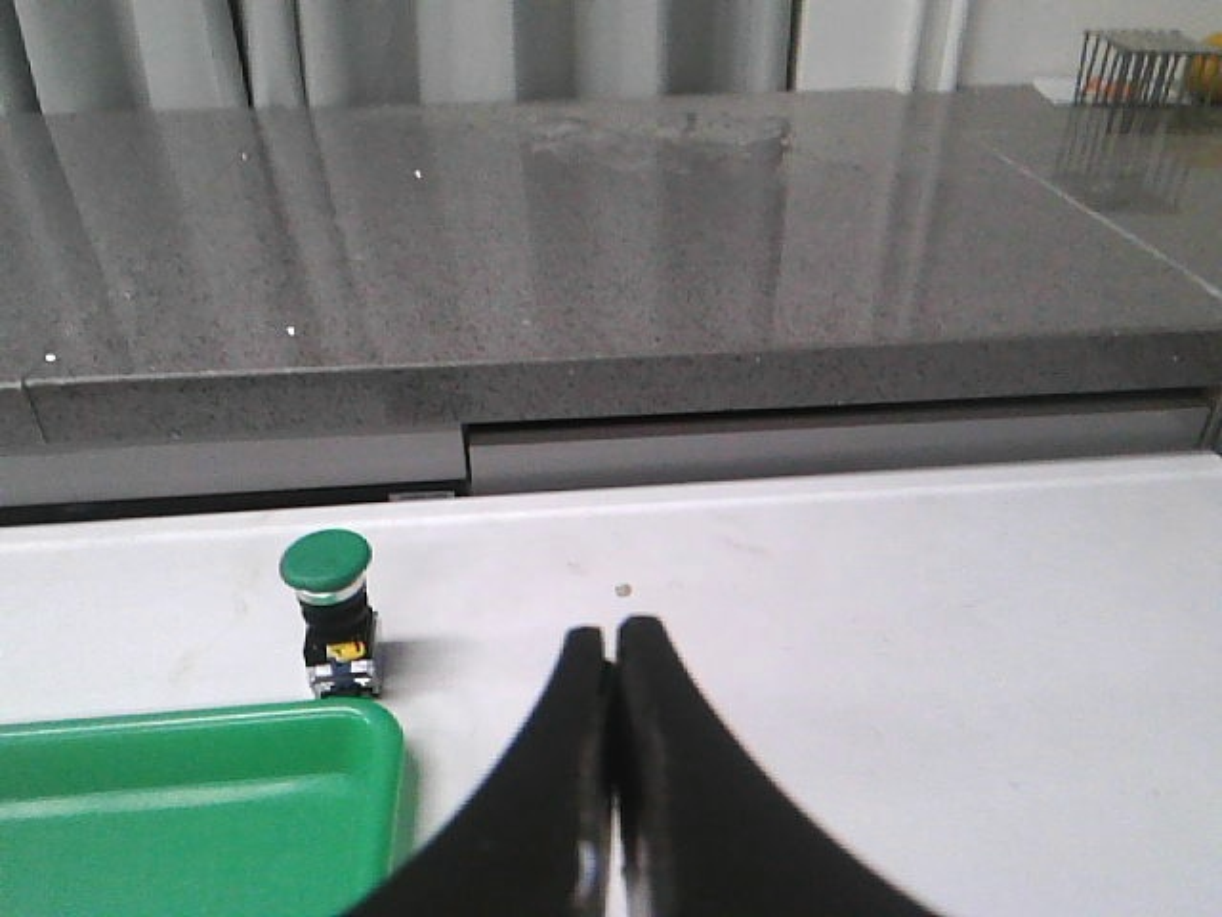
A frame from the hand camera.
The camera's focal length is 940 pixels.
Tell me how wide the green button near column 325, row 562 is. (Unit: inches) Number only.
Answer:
1.5
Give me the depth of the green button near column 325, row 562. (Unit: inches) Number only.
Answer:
16.0
